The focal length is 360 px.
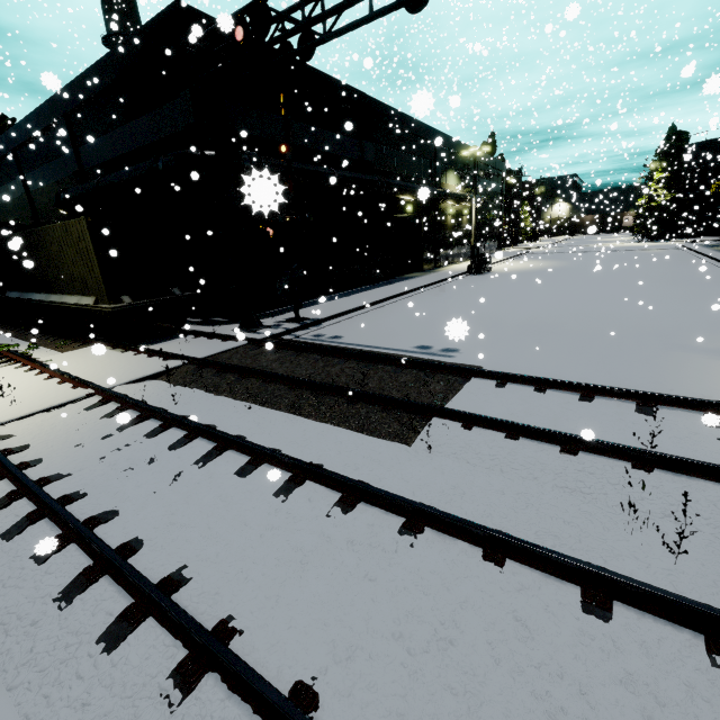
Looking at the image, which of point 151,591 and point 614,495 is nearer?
point 151,591

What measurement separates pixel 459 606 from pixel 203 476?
368cm

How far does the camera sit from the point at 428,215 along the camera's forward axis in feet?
99.5

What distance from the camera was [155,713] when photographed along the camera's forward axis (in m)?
2.49

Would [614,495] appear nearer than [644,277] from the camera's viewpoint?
Yes

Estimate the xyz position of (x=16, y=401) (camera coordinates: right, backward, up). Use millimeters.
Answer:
(-7712, -8078, -921)

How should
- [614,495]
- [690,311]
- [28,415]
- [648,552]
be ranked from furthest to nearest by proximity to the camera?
[690,311]
[28,415]
[614,495]
[648,552]

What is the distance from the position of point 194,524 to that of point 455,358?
7.32 metres

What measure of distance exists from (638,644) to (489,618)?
1039 mm

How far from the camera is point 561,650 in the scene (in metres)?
2.70

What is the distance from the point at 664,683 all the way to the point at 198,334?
1350 centimetres

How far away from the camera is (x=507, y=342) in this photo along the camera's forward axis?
10.6 meters

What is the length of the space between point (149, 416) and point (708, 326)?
1513 cm

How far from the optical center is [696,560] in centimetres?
329

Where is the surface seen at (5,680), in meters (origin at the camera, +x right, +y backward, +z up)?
(-2.81, -2.85, -2.53)

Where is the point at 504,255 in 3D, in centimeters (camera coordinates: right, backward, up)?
(1668, -4153, 1201)

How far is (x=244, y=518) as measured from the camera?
4.23 meters

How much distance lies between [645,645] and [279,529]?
3.30 m

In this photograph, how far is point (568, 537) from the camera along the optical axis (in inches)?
141

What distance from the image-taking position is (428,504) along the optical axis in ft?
13.8

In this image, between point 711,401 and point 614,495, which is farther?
point 711,401

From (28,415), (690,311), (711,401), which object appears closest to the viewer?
(711,401)

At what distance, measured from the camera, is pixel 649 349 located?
9266 millimetres
